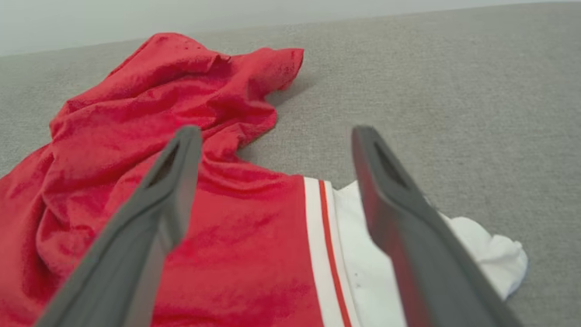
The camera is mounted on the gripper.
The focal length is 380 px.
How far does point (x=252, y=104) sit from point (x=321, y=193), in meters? 0.095 m
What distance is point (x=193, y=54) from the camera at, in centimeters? 28.7 cm
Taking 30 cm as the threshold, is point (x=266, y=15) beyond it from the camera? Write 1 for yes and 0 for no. 1
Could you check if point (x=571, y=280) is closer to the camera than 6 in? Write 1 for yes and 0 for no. 0
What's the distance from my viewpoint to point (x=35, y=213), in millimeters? 254 mm
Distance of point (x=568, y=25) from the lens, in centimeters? 38.5 cm
